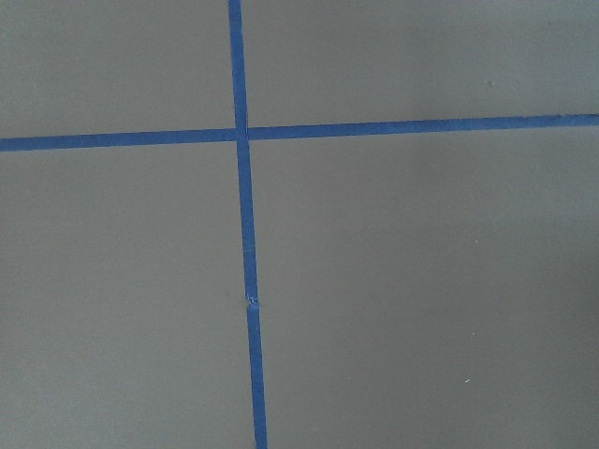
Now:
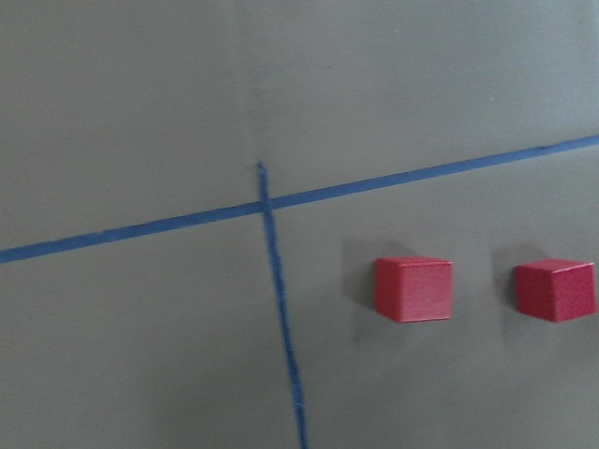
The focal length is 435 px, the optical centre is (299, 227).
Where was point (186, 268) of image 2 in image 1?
[565, 159]
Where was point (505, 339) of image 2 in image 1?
out of view
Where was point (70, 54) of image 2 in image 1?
out of view
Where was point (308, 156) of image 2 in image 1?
out of view
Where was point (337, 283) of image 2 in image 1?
out of view
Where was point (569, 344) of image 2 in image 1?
out of view
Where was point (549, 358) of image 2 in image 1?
out of view
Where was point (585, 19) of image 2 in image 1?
out of view
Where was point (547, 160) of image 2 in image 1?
out of view
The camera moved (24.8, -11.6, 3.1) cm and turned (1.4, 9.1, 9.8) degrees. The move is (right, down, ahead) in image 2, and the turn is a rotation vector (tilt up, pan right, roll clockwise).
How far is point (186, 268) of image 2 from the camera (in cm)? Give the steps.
Same point in image 1: (565, 159)
Lens distortion: small
With the camera's turn undone = (565, 159) rotated by (-1.4, -9.1, -9.8) degrees = (464, 139)
Parallax in x = 464 - 186 = 278 px
Pixels from centre = 464 - 299 = 165 px
Depth = (focal length × move right - pixels from centre × move ahead) / parallax = (435 × 24.8 - 165 × 3.1) / 278 = (10788 - 511.5) / 278 = 10276.5 / 278 = 37.0 cm
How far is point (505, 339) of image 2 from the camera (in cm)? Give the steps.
Same point in image 1: out of view, so can't triangulate
Depth by eye ≈ 44.2 cm
